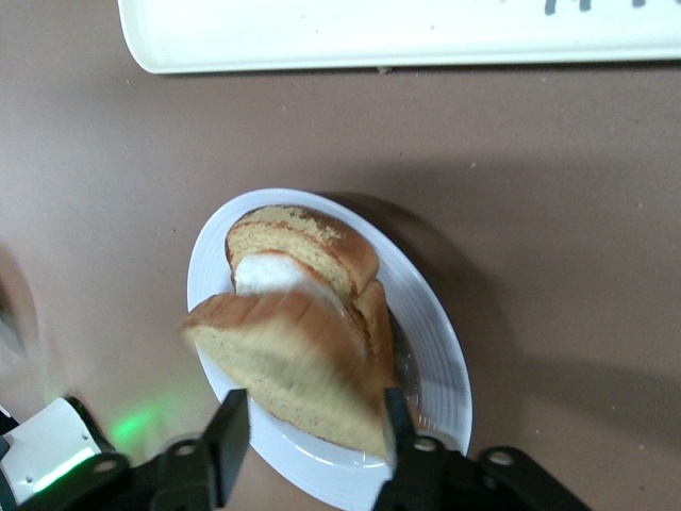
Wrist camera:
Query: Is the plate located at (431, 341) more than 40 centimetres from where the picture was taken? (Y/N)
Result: N
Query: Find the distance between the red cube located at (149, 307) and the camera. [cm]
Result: No red cube in view, so I can't say.
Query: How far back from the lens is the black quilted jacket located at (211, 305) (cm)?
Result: I can't tell, because I don't see any black quilted jacket.
